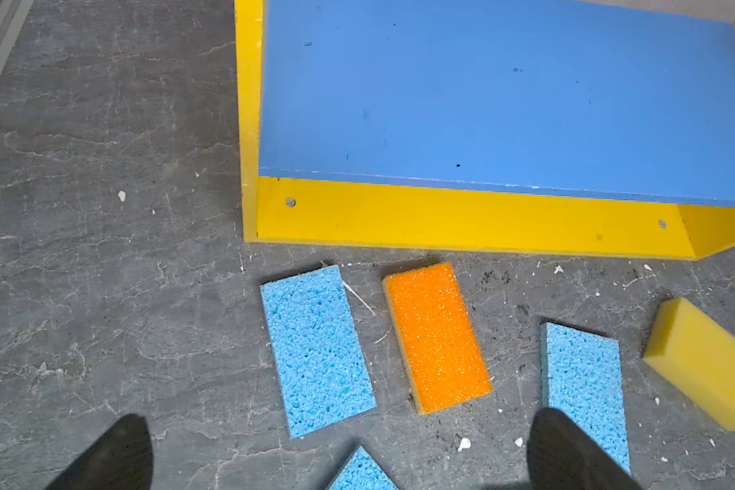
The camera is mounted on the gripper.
If the arm must grab whichever item is horizontally nearer the left edge of the image, which does it take, the light blue sponge near (582, 357) or the orange sponge near (432, 323)?
The orange sponge.
If someone accidentally deleted half the image and the yellow sponge near (695, 354) vanished, which half went, left or right?
Right.
If the orange sponge near (432, 323) were pushed sideways until it fit snugly against the light blue sponge near (582, 357), which way would it travel in the photo, right or left?
Right.
